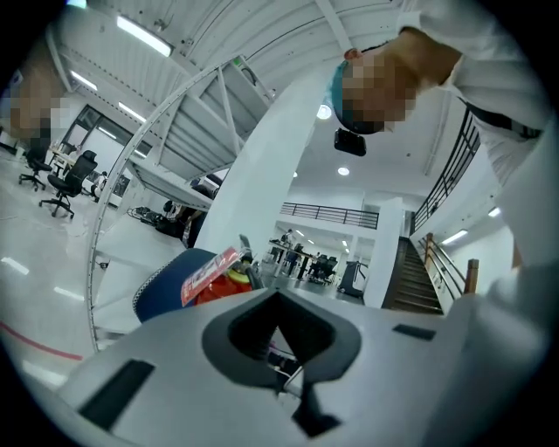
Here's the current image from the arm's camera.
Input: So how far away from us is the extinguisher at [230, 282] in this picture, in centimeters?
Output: 19.7cm
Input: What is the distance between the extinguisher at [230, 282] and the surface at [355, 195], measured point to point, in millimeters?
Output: 6063mm
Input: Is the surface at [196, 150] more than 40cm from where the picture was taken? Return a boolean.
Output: True
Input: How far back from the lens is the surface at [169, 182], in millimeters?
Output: 442mm
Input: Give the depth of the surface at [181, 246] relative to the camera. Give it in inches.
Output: 35.7in
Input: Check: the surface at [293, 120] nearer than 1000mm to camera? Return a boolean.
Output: True
